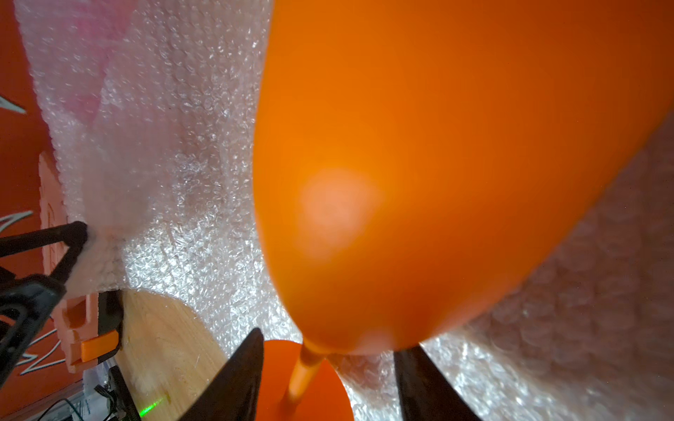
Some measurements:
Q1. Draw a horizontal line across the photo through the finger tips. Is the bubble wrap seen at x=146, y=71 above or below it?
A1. above

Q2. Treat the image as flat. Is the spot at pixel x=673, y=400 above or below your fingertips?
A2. below

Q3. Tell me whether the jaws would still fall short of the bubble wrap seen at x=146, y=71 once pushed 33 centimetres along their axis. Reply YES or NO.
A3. NO

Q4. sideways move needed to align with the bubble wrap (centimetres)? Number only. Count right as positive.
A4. -16.0

